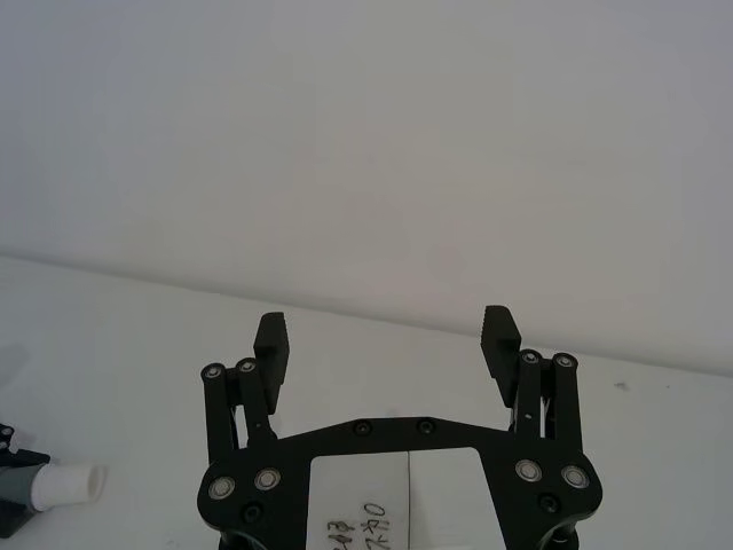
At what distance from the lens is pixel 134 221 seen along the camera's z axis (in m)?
0.45

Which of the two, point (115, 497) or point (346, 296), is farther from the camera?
point (346, 296)

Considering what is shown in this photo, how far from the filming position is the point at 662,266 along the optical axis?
347 mm

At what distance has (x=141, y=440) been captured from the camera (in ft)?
0.94

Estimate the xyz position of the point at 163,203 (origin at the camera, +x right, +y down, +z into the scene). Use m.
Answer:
(-0.198, -0.069, 0.432)

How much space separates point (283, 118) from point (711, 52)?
0.963 ft

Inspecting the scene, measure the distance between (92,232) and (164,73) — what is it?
201 millimetres

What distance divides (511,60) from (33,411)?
1.319 ft

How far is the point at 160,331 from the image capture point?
15.04 inches

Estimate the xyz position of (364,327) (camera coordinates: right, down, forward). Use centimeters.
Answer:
(-0.4, 4.7, 40.6)

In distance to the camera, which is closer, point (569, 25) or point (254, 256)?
point (569, 25)

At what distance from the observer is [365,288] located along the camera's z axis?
1.391 ft

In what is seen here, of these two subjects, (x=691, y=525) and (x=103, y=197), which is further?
(x=103, y=197)

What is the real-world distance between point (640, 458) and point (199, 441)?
0.952ft

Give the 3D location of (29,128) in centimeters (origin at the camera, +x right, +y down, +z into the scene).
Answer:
(-31.4, -13.5, 41.2)

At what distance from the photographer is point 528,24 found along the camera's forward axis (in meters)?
0.29

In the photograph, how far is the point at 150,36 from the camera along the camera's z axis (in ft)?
1.14

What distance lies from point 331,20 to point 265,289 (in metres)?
0.25

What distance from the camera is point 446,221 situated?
37.2 centimetres

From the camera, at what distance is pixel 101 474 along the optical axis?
0.875 feet

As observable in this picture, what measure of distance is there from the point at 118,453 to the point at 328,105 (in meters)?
0.28
